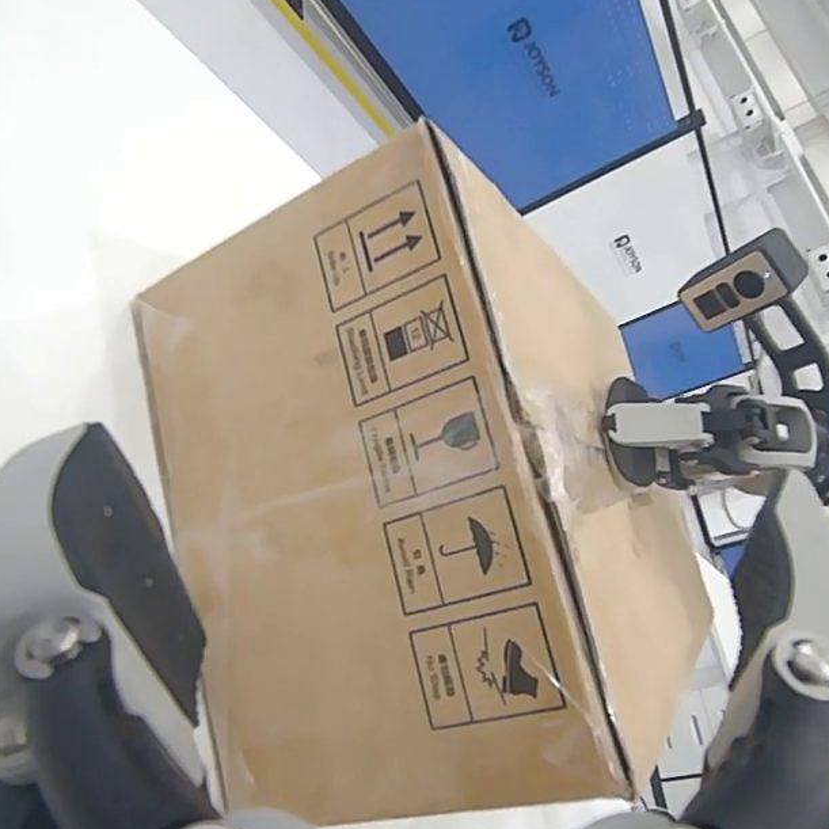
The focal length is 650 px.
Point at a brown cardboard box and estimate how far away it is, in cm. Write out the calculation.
Pixel: (437, 604)
Edge pixels: (358, 161), (488, 806)
Size in the image = sqrt((488 - 358)**2 + (806 - 161)**2) = 658 px
Real size ~ 24.1 cm
Depth = focal length * real size / size in the image = 650 * 24.1 / 658 = 23.8 cm
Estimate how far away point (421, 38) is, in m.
2.372
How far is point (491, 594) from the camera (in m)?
0.218
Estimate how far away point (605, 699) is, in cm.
20.6
